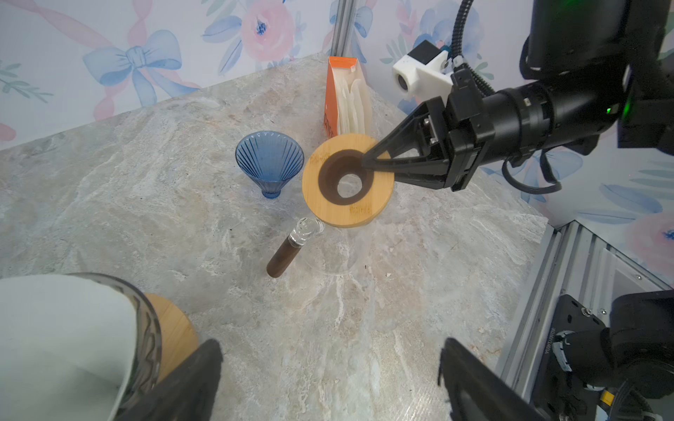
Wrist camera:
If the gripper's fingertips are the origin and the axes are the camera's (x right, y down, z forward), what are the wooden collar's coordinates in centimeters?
[1.9, -5.1, 14.4]
